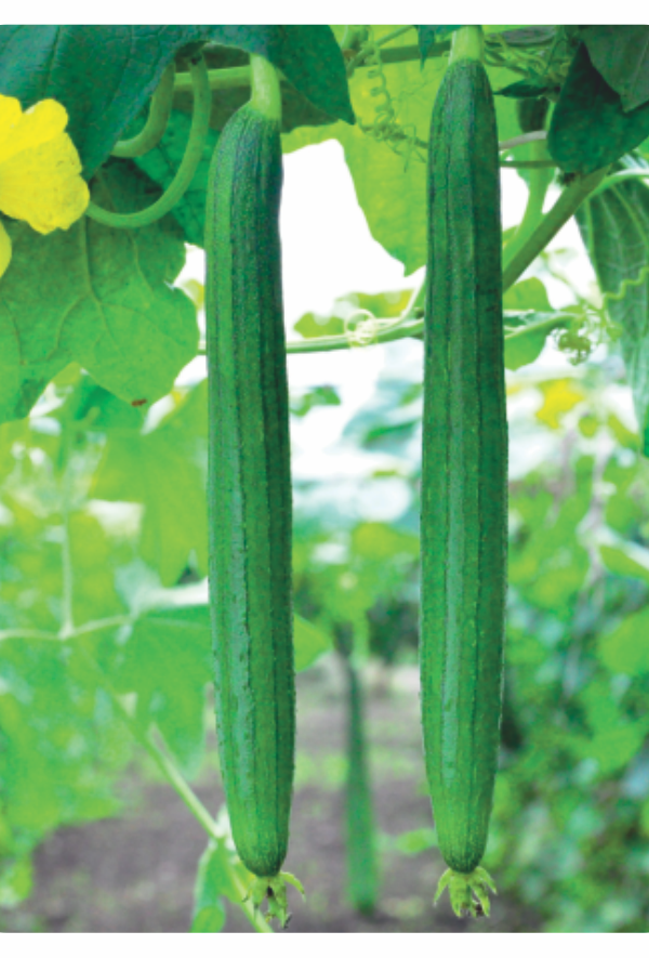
1. Is it the green leaf at (397, 159) or the long green gourd at (465, 475) that's closer to the camera?
The long green gourd
2. How far off is the long green gourd at (465, 475) from the gourd stem at (182, 171), in centimeters? A rough figure will do. Write numbers in words.
Twenty-two centimetres
3. In this picture, how far from the camera is the gourd stem at (182, 171), in centimeters? A rough figure will do. Write numbers in words.
Seventy-three centimetres
4. Any idea how far point (444, 773) is from the green leaf at (397, 159), in centimeters? A rough figure will do. Write numbers in words.
Thirty-nine centimetres
5. Estimate the camera's range to point (635, 101). (Unit: centimeters) A rough figure will do. Write numbers in words.
Sixty-seven centimetres
6. Find the distance between point (444, 773) and the camera. (Unit: centimeters) A rough figure will do. Write numbers in words.
Sixty-two centimetres
7. At what distance from the camera does point (64, 18) appear, in centimeters? A rough figure will do. Write numbers in words.
Sixty-eight centimetres
